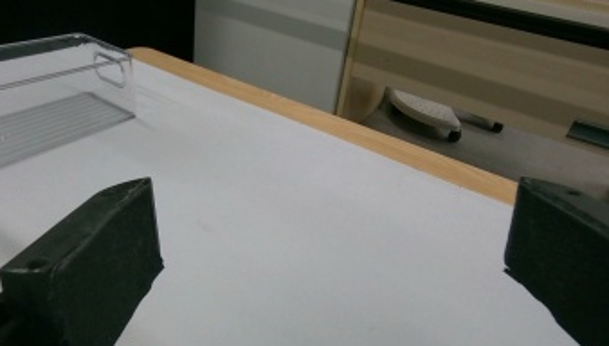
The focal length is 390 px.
Prompt: Let me know how far beyond pixel (314, 327) the tray @ (17, 116) sits along the viewing direction. I need it in centimeters. Round it.
Response: 9

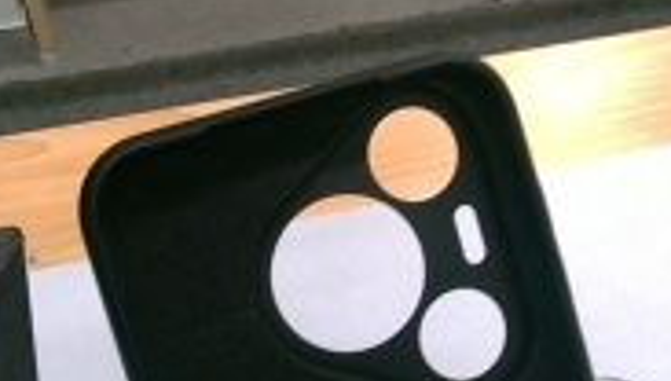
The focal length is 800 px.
Prompt: Let me know how far beyond pixel (265, 265) pixel (89, 71) sits along the viewing direction. I need it in centimeters. Round it.
Response: 121

